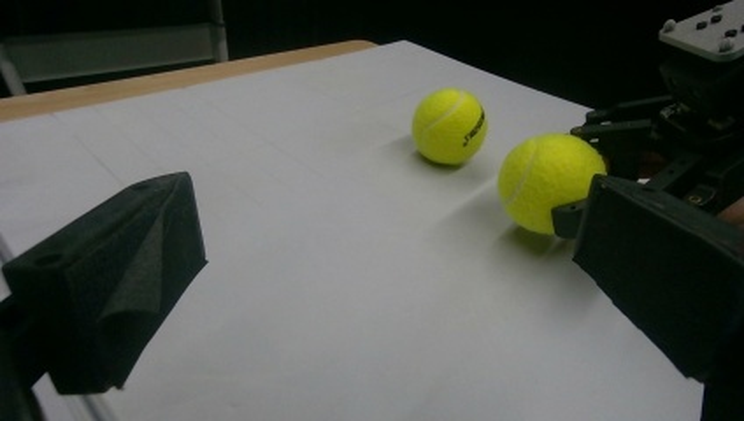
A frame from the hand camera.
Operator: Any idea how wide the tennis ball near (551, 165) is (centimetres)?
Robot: 6.1
